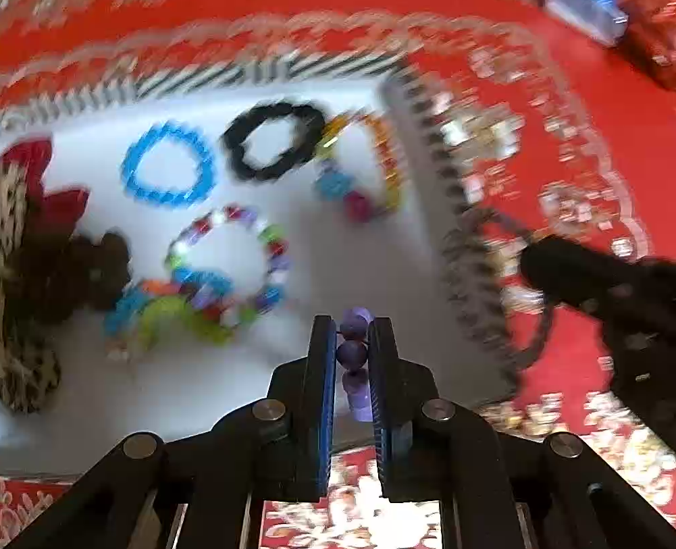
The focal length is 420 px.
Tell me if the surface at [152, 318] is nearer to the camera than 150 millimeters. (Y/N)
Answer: N
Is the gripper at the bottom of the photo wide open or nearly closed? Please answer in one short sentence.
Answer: The gripper is nearly closed.
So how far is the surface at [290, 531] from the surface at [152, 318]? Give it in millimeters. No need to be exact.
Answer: 134
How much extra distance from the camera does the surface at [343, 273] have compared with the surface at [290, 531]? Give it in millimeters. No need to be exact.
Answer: 47
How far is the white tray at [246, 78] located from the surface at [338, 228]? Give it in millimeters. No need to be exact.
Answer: 115
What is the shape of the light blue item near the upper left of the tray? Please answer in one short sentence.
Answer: It is shaped like a ring.
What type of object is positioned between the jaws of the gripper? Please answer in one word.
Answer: Bracelet
